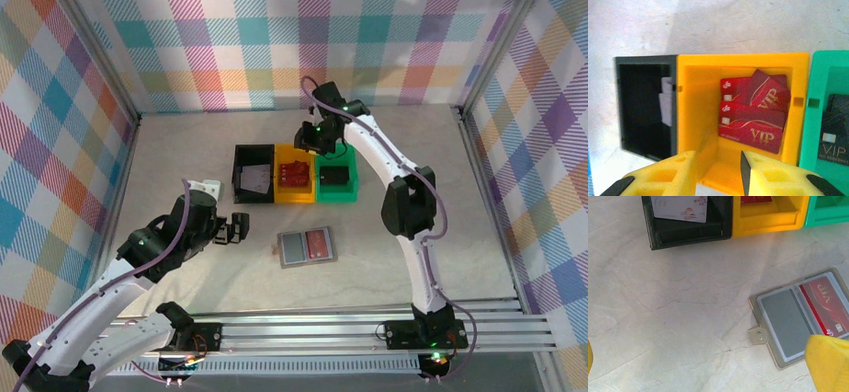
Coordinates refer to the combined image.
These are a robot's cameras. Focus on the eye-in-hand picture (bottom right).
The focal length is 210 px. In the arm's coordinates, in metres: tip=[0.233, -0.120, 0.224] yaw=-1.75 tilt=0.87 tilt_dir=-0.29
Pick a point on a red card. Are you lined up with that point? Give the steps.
Red card: at (827, 304)
Spot straight below the gripper: (677, 355)
Gap right in the image ≈ 0.222 m
Gap up in the image ≈ 0.068 m
Image right, in the arm's axes = (cos(yaw), sin(yaw)) = (cos(-1.75), sin(-1.75)) = (-0.178, -0.984)
Image up, in the arm's axes = (-sin(yaw), cos(yaw)) = (0.984, -0.178)
Move = gap right × image right + gap up × image up = 0.222 × (-0.178, -0.984) + 0.068 × (0.984, -0.178) = (0.027, -0.231) m
Target = tip + move = (0.233, -0.120) + (0.027, -0.231) = (0.260, -0.351) m
Length of the move = √(0.027² + (-0.231)²) = 0.233 m
Lined up (within 0.02 m)? 0.233 ≥ 0.02, so no
